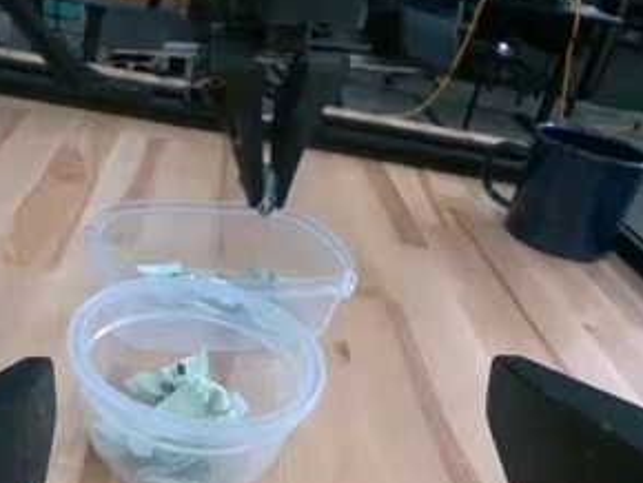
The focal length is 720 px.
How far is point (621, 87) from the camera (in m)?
3.885
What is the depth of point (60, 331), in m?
0.379
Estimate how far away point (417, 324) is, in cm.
45.5
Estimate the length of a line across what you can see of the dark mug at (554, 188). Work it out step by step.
Physical size ≈ 11.1 cm
Opposite edges: (527, 244), (583, 130)
Size in pixels = √((583 − 527)² + (244 − 130)²) = 127 px
